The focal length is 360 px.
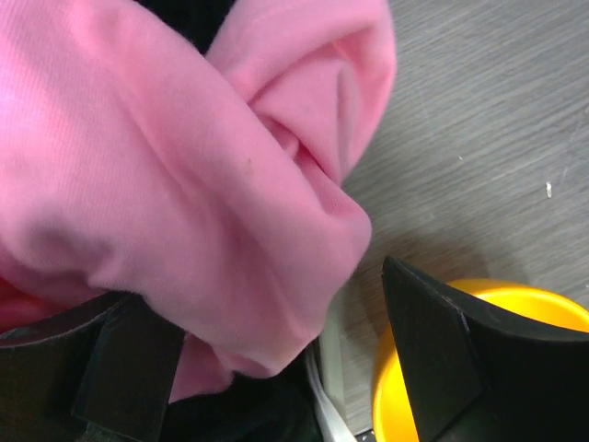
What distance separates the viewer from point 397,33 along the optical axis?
178 millimetres

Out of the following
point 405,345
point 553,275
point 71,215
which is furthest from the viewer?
point 553,275

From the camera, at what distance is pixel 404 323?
0.12m

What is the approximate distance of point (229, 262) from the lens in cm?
11.1

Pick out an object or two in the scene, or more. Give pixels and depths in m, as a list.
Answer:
- pink t-shirt (184, 184): 0.104 m
- orange bowl (543, 308): 0.153 m

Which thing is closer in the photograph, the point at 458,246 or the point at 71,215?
the point at 71,215

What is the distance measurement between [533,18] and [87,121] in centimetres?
20.7

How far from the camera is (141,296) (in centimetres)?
10.1

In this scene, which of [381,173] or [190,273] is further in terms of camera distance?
[381,173]

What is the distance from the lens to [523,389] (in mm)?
60

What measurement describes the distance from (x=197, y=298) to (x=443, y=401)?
72mm

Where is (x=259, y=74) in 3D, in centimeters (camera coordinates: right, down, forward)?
(-1.1, -4.7, 11.5)

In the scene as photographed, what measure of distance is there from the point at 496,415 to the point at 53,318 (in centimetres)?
9.8

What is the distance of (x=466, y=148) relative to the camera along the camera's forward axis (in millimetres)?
191

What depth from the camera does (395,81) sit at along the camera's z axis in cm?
18.3

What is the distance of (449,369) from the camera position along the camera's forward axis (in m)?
0.09

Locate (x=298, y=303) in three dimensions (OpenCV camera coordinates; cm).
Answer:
(0.1, 2.6, 11.8)

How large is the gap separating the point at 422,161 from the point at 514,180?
0.173ft
